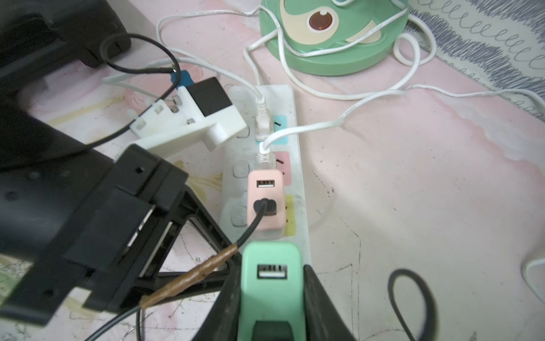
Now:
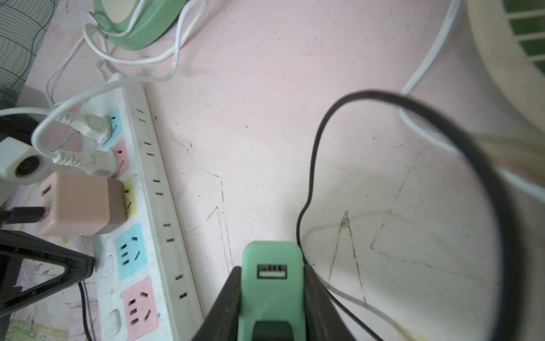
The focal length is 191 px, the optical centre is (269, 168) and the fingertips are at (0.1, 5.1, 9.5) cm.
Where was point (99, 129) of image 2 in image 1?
[271, 129]
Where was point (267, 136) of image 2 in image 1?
[412, 228]
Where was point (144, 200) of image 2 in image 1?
[307, 229]
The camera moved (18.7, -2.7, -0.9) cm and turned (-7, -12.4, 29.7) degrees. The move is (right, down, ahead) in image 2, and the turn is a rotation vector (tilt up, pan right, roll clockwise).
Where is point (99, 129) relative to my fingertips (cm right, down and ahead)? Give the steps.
In image 1: (271, 129)
Lens distortion: small
Corrected for the turn = (271, 129) rotated by (7, 12.4, -29.7) degrees = (285, 98)
Parallax in x = 285 - 99 = 186 px
Pixels from centre = 285 - 269 = 16 px
Depth = (focal length * move right - pixels from centre * move ahead) / parallax = (191 * 18.7 - 16 * (-0.9)) / 186 = (3571.7 - (-14.4)) / 186 = 3586.1 / 186 = 19.3 cm
Right of the camera: about -17.3 cm
Down from the camera: about -3.6 cm
Offset = (right, down, depth) - fingertips = (-17.3, -3.6, 19.3) - (0.1, 5.1, 9.5) = (-17.4, -8.7, 9.8) cm
Between the fingers? no
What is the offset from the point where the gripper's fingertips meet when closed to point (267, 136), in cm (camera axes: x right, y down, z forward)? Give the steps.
In image 1: (412, 228)
Lens distortion: small
Corrected for the turn = (412, 228) rotated by (7, 12.4, -29.7) degrees = (496, 108)
Parallax in x = 496 - 267 = 229 px
Pixels from centre = 496 - 269 = 227 px
Depth = (focal length * move right - pixels from centre * move ahead) / parallax = (191 * 18.7 - 227 * (-0.9)) / 229 = (3571.7 - (-204.3)) / 229 = 3776 / 229 = 16.5 cm
Right of the camera: about -0.1 cm
Down from the camera: about -2.6 cm
Offset = (right, down, depth) - fingertips = (-0.1, -2.6, 16.5) - (0.1, 5.1, 9.5) = (-0.2, -7.7, 7.0) cm
Between the fingers? no
